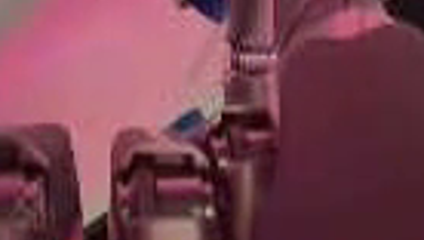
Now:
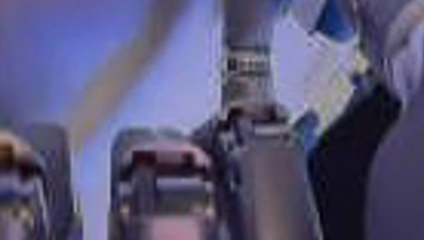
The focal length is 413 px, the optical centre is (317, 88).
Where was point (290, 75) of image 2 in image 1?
[172, 57]
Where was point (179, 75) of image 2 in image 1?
[24, 17]
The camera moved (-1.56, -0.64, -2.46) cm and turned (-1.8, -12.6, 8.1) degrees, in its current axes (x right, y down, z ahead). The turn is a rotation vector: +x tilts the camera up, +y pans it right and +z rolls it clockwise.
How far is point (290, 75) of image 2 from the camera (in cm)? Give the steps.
Match in image 1: (172, 57)
Lens distortion: too large to triangulate
Depth ≈ 25.8 cm
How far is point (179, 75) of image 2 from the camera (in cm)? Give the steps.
Match in image 1: (24, 17)
Lens distortion: too large to triangulate
Depth ≈ 15.2 cm
